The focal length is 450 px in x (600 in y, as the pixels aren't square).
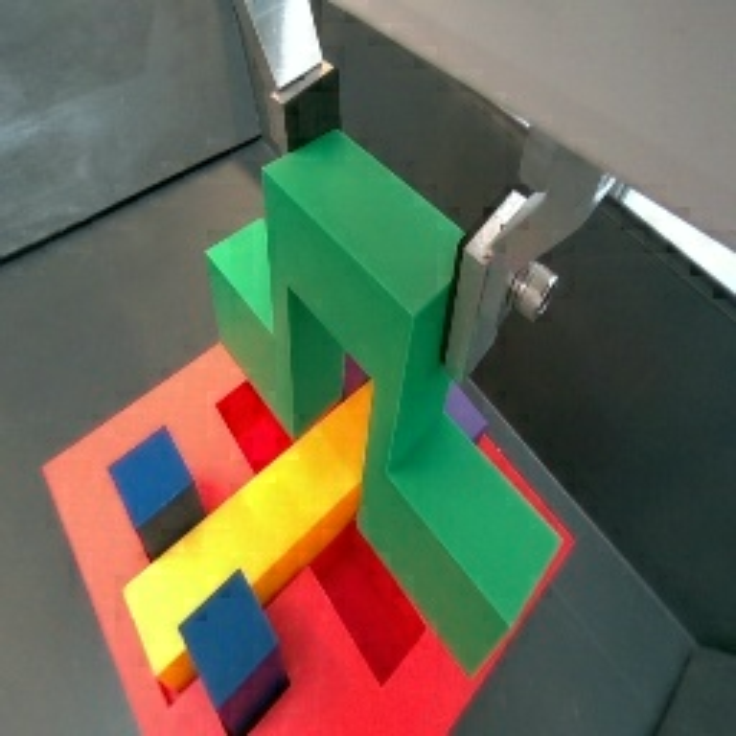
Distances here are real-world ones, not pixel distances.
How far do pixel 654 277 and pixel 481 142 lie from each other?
0.448ft

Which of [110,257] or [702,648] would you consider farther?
[110,257]

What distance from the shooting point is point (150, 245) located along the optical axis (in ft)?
1.414

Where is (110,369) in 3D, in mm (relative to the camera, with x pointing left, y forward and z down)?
(203, 364, 1)

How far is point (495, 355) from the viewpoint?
1.208 feet

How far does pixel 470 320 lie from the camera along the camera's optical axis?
11.8 centimetres

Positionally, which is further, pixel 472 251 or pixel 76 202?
pixel 76 202

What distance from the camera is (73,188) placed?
42.8cm

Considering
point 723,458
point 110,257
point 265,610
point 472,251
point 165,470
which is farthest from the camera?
point 110,257

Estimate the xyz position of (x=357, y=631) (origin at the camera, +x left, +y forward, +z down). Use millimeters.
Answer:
(1, 274, 121)

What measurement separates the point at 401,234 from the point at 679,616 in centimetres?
31.9

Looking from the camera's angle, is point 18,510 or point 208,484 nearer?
point 208,484

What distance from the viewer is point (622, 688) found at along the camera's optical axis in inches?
11.30

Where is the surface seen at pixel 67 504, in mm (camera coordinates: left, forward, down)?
(169, 257, 59)

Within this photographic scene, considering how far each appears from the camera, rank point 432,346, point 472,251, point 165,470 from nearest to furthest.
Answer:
point 472,251 < point 432,346 < point 165,470

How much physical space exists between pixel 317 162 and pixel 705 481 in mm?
285

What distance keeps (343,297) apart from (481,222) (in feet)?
0.141

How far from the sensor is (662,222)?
33.7 centimetres

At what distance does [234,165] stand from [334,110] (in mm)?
385

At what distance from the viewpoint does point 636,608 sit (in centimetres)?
31.2

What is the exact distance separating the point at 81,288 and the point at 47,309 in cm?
3.0

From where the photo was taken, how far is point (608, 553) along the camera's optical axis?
32.8cm

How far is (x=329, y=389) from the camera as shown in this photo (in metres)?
0.212
